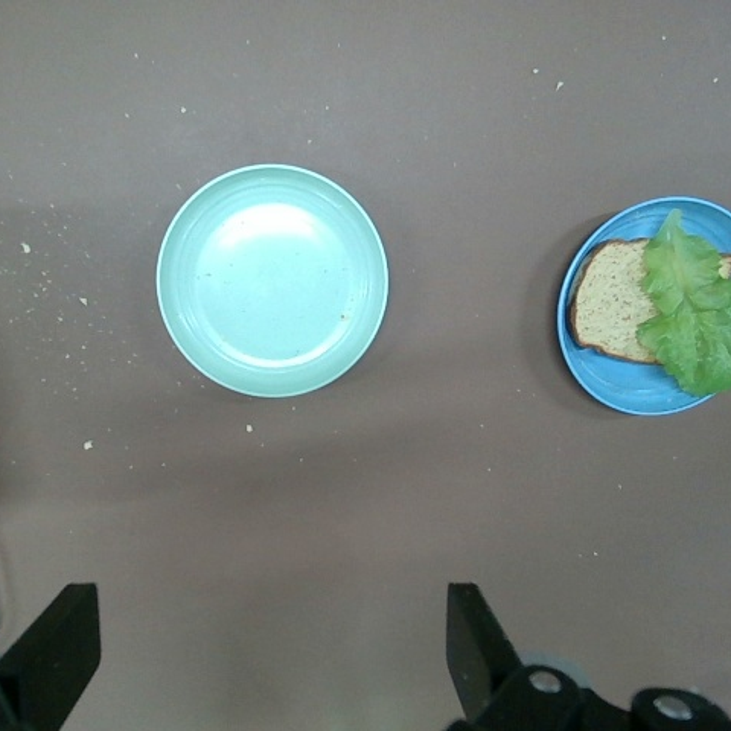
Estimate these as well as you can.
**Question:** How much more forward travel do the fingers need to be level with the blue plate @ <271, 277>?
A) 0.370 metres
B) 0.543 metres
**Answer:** A

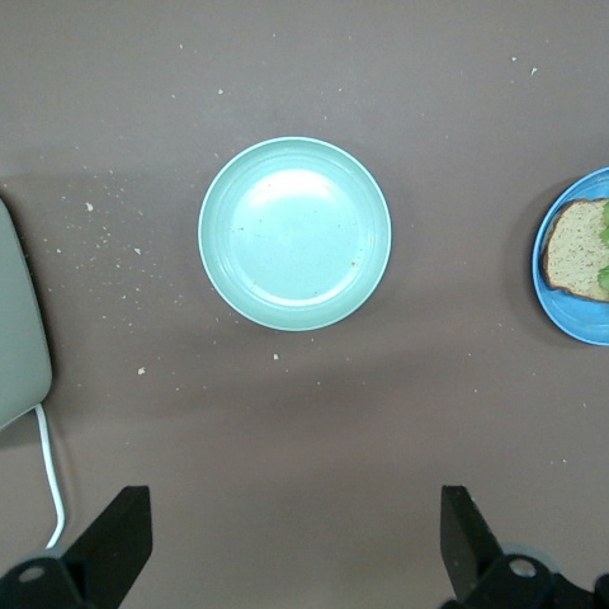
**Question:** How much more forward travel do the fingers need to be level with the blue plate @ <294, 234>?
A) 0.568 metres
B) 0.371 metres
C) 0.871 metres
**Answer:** B

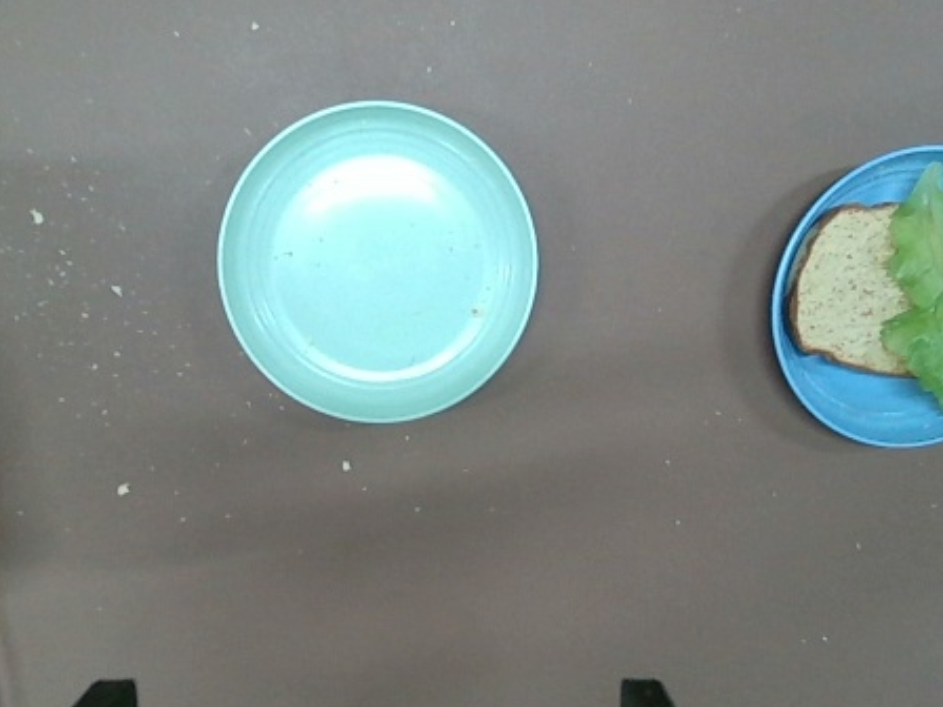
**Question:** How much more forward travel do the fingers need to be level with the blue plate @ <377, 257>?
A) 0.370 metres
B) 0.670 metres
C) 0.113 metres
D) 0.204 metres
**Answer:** A

